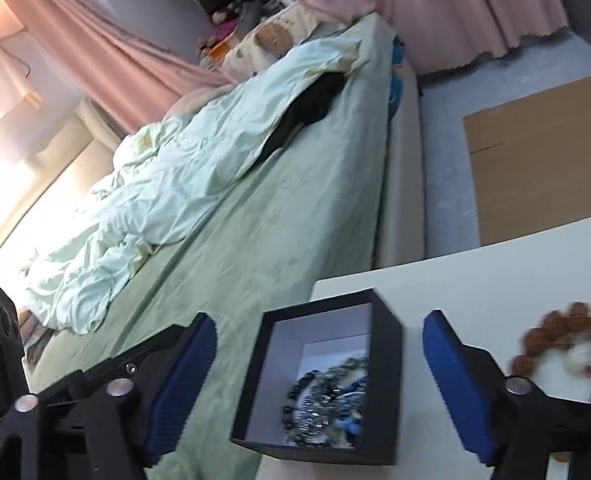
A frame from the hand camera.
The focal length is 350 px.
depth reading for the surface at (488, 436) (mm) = 63
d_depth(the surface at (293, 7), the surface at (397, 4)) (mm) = 224
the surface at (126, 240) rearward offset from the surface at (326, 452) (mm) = 670
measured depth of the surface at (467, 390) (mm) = 78
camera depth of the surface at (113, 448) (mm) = 57
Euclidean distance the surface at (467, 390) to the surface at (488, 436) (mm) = 16
